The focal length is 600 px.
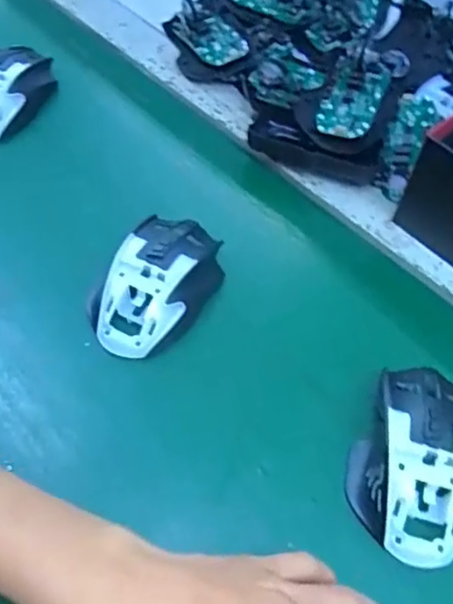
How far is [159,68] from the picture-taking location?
0.573 meters

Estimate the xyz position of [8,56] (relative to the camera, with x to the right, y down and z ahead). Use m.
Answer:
(-0.198, -0.223, 0.530)

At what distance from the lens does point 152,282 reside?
1.325 feet

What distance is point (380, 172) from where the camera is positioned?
49.2 cm

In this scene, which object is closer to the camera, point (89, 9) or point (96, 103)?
point (96, 103)

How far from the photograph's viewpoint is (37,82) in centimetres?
52.6

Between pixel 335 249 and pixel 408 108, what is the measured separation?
140mm

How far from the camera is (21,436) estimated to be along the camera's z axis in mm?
379

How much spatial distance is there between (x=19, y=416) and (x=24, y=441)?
0.67 inches

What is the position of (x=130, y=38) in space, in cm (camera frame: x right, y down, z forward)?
(-9.9, -27.0, 60.2)

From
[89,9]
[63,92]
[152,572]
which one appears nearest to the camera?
[152,572]

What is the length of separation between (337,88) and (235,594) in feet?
1.332

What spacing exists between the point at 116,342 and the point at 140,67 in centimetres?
30.3

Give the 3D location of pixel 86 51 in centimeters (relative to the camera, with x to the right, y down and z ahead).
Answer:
(-13.7, -24.5, 57.4)

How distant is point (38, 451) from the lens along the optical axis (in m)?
0.376

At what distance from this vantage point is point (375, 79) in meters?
0.514

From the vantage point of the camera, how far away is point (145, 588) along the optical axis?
25.2 cm

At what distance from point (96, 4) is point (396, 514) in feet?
1.873

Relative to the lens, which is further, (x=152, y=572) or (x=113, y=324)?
(x=113, y=324)

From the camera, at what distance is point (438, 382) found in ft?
1.284

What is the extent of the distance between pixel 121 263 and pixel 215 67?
250 mm

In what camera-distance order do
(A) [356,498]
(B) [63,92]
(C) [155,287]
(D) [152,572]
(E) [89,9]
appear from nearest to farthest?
(D) [152,572] < (A) [356,498] < (C) [155,287] < (B) [63,92] < (E) [89,9]

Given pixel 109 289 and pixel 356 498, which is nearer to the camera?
pixel 356 498
